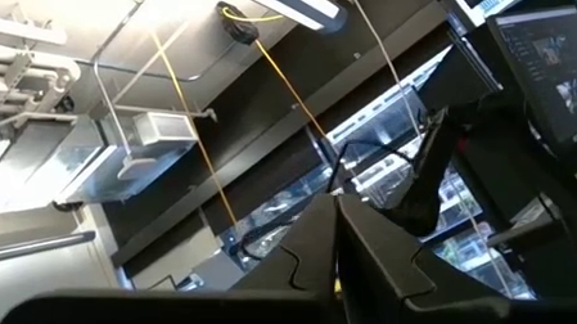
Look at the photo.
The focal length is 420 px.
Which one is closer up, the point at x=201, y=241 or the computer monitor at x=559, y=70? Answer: the computer monitor at x=559, y=70
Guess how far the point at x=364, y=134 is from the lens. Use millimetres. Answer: 3572 millimetres
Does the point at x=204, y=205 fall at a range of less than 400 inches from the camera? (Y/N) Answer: Y
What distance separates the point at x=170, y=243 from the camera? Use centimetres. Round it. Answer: 447 centimetres
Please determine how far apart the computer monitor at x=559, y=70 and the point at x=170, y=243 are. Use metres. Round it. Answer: 4.07 metres
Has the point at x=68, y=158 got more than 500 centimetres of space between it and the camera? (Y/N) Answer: N
